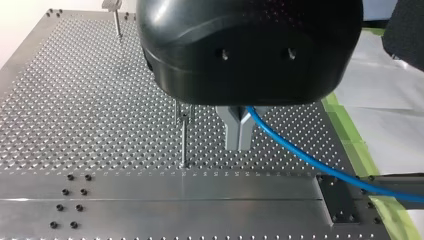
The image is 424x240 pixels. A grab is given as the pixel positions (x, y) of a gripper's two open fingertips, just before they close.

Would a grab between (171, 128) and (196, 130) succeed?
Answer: Yes

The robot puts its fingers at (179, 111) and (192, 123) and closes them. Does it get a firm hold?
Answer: No

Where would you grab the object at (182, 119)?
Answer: [[173, 130], [194, 130]]

